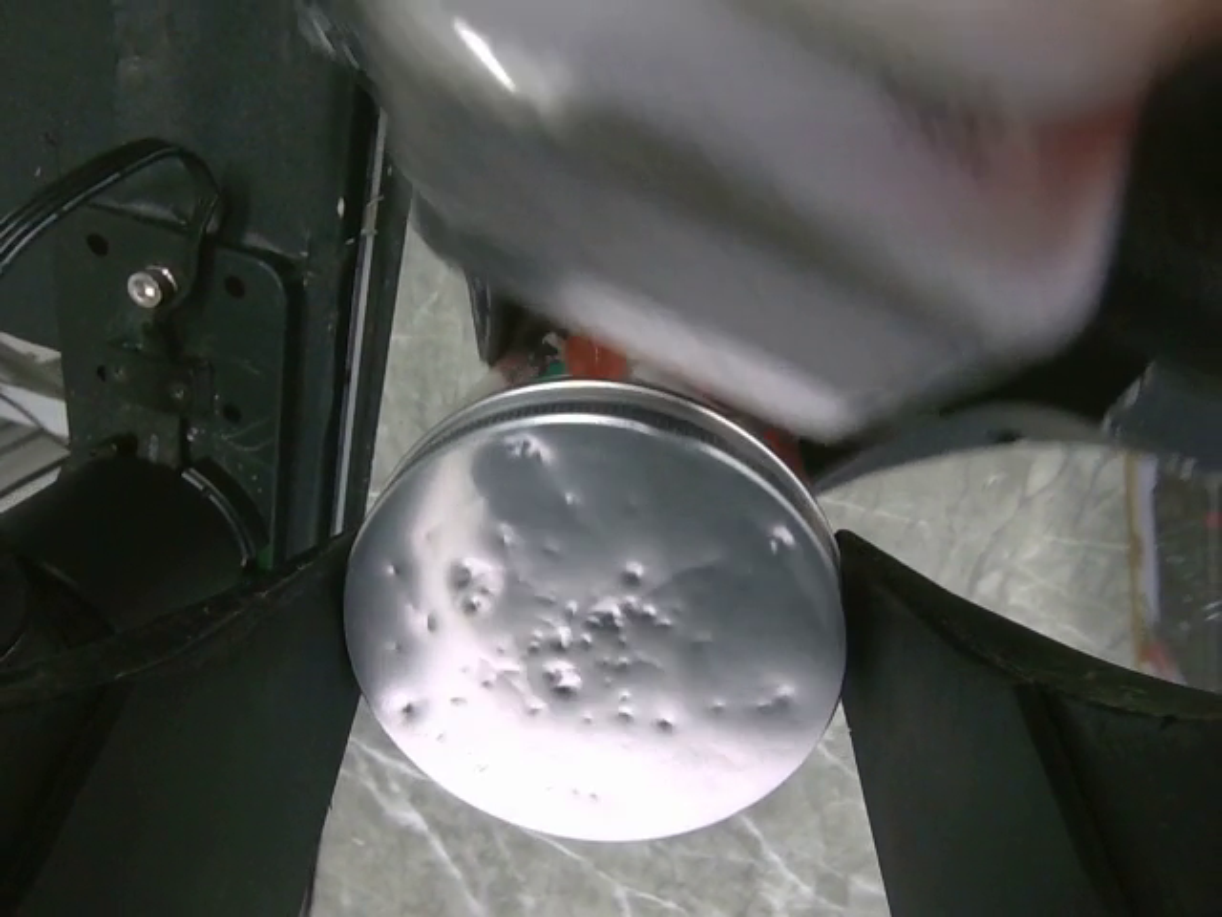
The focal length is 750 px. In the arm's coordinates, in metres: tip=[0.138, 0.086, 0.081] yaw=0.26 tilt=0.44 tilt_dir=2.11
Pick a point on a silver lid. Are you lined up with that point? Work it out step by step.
Silver lid: pixel (592, 602)
Spot straight below the gripper: (599, 547)
Error right in the image ≈ 0.005 m
Error up in the image ≈ 0.009 m (measured parallel to the ground, though from here the point appears below the landing spot)
Image right, in the arm's axes = (cos(yaw), sin(yaw)) = (cos(0.26), sin(0.26)) = (0.966, 0.257)
Image up, in the arm's axes = (-sin(yaw), cos(yaw)) = (-0.257, 0.966)
Move = error right · image right + error up · image up = 0.005 · (0.966, 0.257) + 0.009 · (-0.257, 0.966) = (0.003, 0.010) m
Target = tip + move = (0.138, 0.086) + (0.003, 0.010) = (0.141, 0.096) m
Length of the move = √(0.003² + 0.010²) = 0.010 m
Lined up (within 0.02 m)? 0.010 < 0.02, so yes
